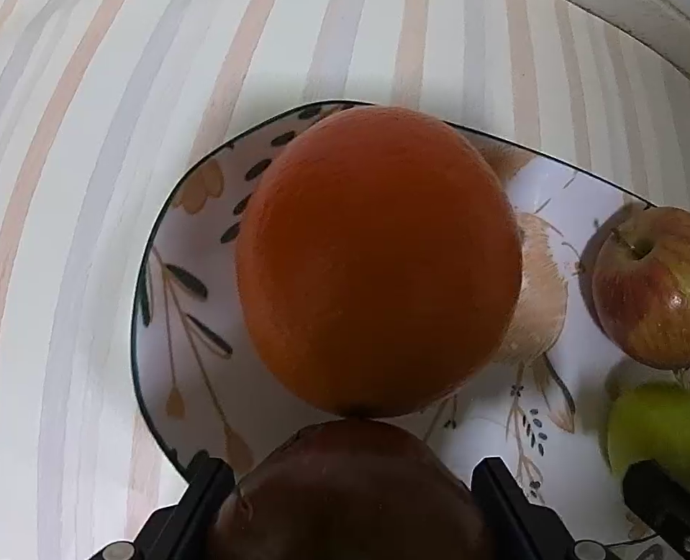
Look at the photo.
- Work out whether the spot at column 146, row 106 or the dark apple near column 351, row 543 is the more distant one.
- The spot at column 146, row 106
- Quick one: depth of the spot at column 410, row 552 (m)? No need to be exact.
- 0.07 m
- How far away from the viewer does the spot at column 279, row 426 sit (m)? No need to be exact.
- 0.14 m
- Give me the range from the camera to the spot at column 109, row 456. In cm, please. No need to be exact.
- 14 cm
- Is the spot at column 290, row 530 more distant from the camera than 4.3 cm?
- Yes
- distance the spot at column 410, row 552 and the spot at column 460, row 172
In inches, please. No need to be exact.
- 3 in
